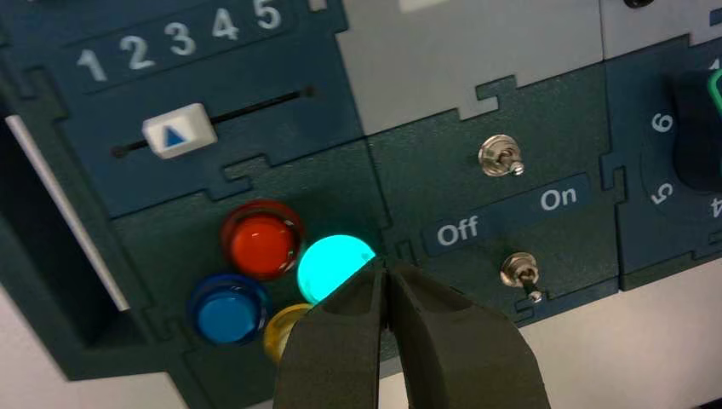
- which is nearer, the white slider at (180,132) or the green button at (331,265)
= white slider
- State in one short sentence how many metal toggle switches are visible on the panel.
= There are two metal toggle switches.
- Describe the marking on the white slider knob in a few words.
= A blue triangle
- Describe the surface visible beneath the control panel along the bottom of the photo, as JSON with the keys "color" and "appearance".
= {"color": "off-white", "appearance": "plain and smooth"}
